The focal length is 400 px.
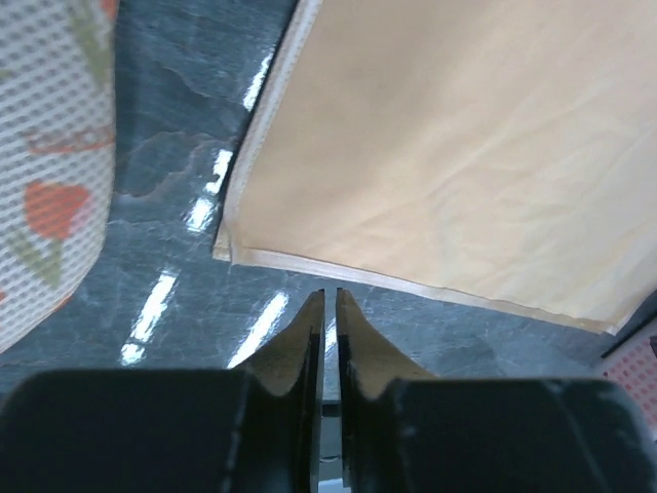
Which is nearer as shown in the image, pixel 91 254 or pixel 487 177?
pixel 91 254

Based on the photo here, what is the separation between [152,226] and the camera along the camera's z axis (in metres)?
0.181

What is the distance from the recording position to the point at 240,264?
0.699 ft

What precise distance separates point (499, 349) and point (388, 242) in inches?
9.14

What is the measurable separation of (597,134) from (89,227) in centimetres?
28.5

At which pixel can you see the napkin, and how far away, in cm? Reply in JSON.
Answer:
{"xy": [462, 154], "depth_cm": 22.2}

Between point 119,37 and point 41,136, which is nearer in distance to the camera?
point 41,136

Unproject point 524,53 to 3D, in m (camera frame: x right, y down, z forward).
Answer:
(0.094, -0.096, 0.196)

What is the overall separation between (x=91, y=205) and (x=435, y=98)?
15.4 cm

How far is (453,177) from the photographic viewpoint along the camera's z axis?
0.756 ft

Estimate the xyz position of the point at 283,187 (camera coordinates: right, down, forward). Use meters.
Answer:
(-0.024, -0.029, 0.193)

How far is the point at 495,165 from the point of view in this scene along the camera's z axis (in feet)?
0.781

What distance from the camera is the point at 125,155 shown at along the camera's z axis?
15.7 cm

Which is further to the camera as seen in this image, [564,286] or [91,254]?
[564,286]

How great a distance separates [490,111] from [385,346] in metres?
0.167

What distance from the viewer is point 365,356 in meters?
0.087

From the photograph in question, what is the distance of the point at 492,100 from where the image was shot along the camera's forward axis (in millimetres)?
207

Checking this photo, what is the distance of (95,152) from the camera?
0.118 m
